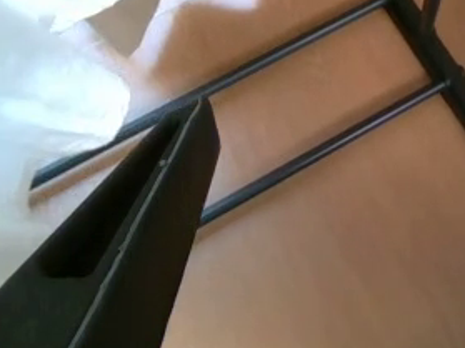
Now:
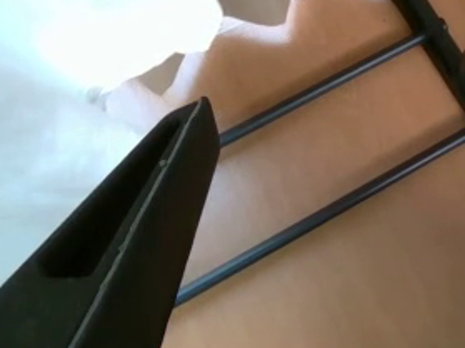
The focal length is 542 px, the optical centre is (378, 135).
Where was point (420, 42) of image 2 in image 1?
[383, 4]
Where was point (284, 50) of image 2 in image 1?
[250, 15]
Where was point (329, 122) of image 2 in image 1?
[293, 82]
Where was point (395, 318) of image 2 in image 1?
[357, 269]
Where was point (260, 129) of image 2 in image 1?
[226, 89]
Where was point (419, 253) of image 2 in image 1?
[380, 207]
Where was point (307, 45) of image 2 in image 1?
[273, 10]
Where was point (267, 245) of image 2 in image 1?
[231, 199]
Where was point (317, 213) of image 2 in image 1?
[280, 169]
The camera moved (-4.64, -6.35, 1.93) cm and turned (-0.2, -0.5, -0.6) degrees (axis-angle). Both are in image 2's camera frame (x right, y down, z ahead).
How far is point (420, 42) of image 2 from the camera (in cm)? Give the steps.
Same point in image 1: (383, 4)
Lens distortion: small
Corrected for the turn = (383, 4) rotated by (0.2, 0.5, 0.6) degrees = (389, 2)
Parallax in y = 2 - 42 = -40 px
Pixels from centre = 2 - 135 = -133 px
Depth = (focal length * move down - pixels from centre * move ahead) / parallax = (542 * (-6.35) - (-133) * 1.93) / (-40) = (-3441.7 - (-256.69)) / (-40) = -3185.01 / (-40) = 79.6 cm
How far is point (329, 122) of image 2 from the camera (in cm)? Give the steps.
Same point in image 1: (293, 82)
Lens distortion: small
Corrected for the turn = (293, 82) rotated by (0.2, 0.5, 0.6) degrees = (298, 79)
Parallax in y = 79 - 122 = -43 px
Pixels from centre = 79 - 135 = -56 px
Depth = (focal length * move down - pixels from centre * move ahead) / parallax = (542 * (-6.35) - (-56) * 1.93) / (-43) = (-3441.7 - (-108.08)) / (-43) = -3333.62 / (-43) = 77.5 cm
